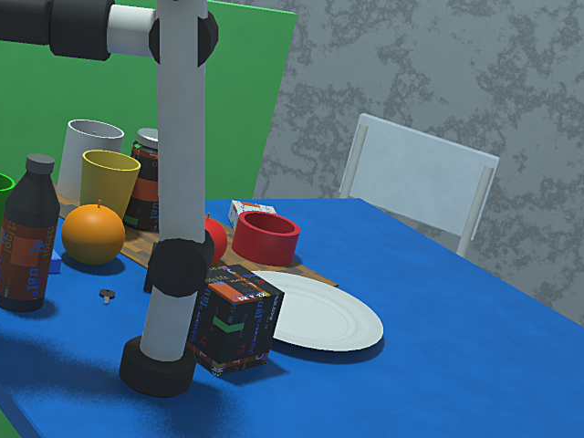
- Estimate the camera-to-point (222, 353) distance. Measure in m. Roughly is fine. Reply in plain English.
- I'd say 1.0 metres.
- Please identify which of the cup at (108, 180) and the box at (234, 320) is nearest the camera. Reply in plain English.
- The nearer one is the box.
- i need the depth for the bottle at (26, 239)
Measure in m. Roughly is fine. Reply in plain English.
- Somewhere near 1.0 metres.
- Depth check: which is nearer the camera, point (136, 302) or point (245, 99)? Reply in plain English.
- Looks like point (136, 302).
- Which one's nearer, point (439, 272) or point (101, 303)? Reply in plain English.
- It's point (101, 303).
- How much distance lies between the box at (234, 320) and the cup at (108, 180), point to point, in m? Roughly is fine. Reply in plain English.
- approx 0.4 metres
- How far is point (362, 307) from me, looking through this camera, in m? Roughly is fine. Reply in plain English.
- Its depth is about 1.3 metres.
